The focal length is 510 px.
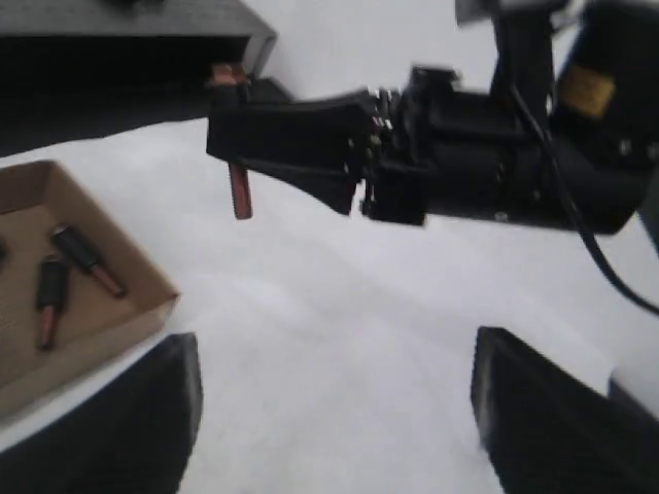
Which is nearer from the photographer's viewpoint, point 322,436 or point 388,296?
point 322,436

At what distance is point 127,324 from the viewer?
37.7cm

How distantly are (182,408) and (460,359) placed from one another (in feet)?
2.060

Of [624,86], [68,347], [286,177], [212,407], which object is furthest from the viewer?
[212,407]

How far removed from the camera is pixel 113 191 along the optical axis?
0.526 metres

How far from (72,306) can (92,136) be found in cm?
24.6

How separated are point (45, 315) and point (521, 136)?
1.135ft

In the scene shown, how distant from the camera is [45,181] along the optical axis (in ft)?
1.507

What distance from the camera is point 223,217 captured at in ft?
1.977

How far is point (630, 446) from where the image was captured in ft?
0.229

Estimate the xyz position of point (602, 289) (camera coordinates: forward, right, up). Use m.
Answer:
(0.625, 0.332, -0.079)

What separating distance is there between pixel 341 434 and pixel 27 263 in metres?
0.307

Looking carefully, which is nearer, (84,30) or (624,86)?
(624,86)

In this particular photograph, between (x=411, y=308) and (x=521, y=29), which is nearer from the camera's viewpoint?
(x=521, y=29)

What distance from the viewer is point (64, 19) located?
1.966 feet

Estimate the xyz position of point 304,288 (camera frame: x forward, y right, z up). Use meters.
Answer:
(0.596, -0.031, -0.075)

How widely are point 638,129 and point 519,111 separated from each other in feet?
0.165

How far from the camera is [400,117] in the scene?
249 millimetres

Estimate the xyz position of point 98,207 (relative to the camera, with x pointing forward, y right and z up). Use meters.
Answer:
(0.439, -0.199, 0.015)

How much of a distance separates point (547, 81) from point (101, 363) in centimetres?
35.5

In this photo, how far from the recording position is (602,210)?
237 mm

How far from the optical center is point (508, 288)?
26.54 inches

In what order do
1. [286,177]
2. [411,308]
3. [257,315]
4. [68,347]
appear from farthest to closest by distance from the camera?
[411,308] > [257,315] > [68,347] > [286,177]
